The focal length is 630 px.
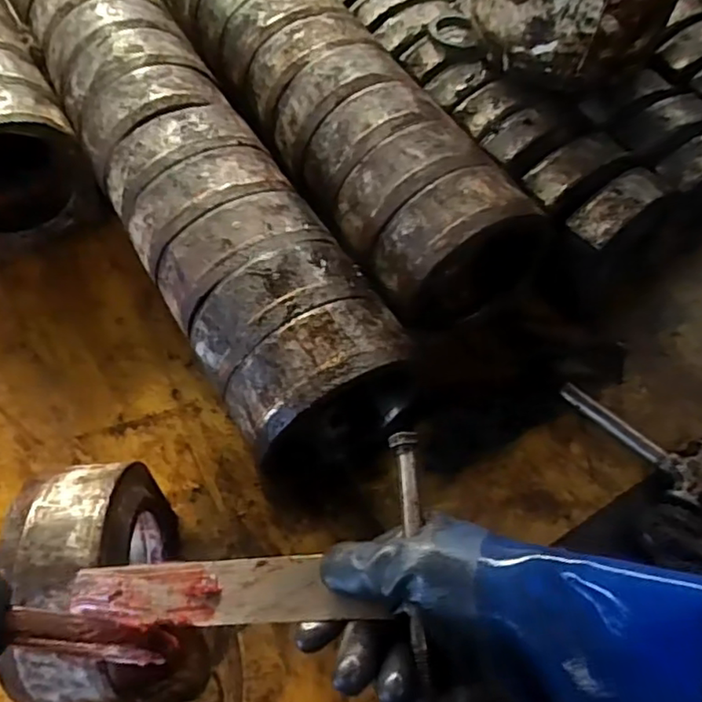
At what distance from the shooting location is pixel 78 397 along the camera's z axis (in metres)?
0.879

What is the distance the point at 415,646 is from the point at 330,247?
497mm

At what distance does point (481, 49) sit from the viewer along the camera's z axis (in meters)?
0.894

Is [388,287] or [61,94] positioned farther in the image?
[61,94]

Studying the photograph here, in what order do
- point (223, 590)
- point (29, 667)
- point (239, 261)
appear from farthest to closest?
point (239, 261)
point (29, 667)
point (223, 590)

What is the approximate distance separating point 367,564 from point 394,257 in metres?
0.496

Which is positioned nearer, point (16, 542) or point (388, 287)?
point (16, 542)

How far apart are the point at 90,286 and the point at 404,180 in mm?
520

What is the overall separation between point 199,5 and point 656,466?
0.944 m

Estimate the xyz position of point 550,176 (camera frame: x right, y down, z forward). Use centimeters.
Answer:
(25.9, -22.7, 81.2)

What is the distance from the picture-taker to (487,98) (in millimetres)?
880

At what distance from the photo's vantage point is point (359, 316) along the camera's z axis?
0.670 metres

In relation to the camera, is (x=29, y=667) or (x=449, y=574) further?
(x=29, y=667)

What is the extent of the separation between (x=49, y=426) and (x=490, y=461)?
0.596 meters

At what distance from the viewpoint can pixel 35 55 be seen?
3.115ft

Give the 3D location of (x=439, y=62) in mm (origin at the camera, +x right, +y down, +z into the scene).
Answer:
(130, -426, 923)

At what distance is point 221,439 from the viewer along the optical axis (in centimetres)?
84.5

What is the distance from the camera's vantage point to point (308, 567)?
14.00 inches

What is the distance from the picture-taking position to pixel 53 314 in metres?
0.937

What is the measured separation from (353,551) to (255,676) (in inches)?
18.67

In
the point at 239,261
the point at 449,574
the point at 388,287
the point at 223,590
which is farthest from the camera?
the point at 388,287

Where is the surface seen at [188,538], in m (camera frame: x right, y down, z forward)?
(-0.206, 0.237, 0.791)

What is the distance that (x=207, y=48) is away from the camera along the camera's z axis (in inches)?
38.96
